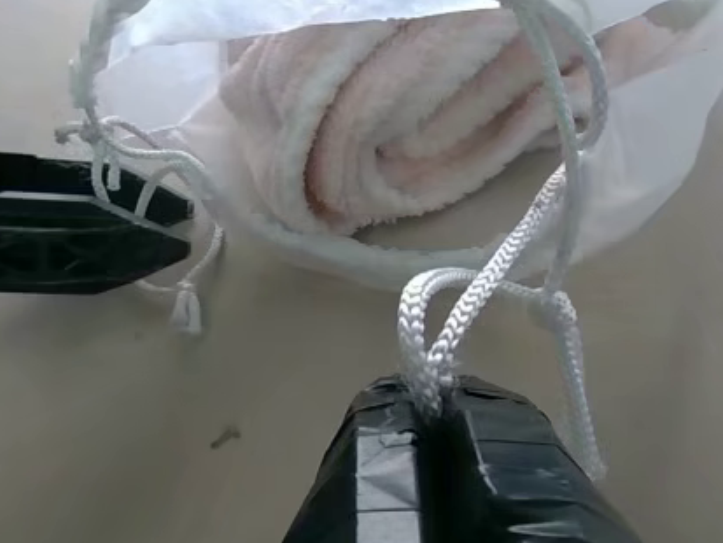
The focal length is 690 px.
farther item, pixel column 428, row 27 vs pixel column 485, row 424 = Pixel column 428, row 27
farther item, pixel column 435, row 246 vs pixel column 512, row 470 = Pixel column 435, row 246
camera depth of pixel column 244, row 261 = 22.2 cm
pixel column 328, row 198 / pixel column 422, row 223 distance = 3.3 cm
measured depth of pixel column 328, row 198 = 19.9 cm
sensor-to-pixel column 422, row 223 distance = 21.5 cm
